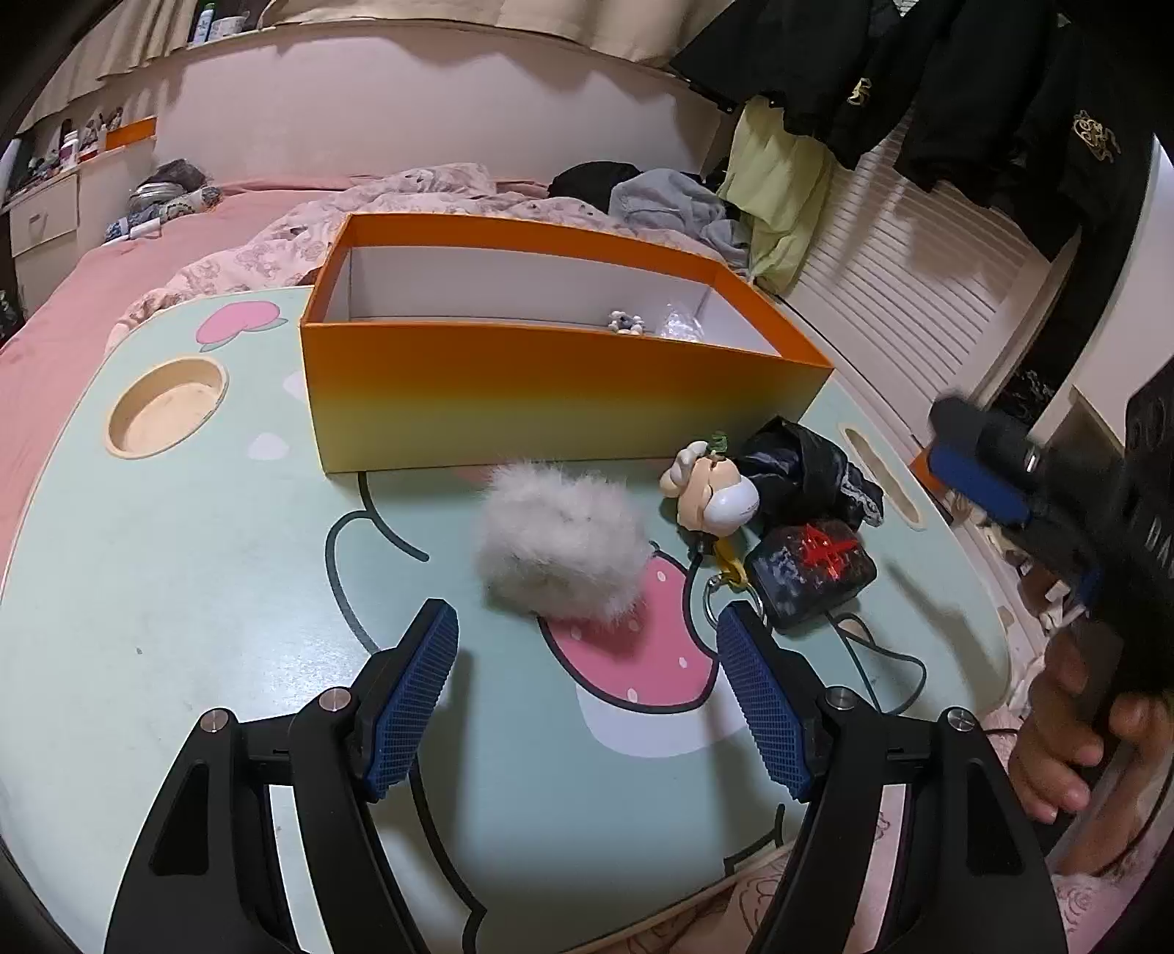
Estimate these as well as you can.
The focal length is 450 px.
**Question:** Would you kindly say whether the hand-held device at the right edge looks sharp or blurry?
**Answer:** Somewhat blurry

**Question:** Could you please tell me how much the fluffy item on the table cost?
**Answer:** I can't tell its price from the photo.

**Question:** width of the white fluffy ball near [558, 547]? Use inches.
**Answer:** 2.1 in

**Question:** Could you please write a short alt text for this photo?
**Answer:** Black gripper jaws with blue pads reach over a pastel table holding a fluffy ball, small trinkets and an open box, with a bed behind.

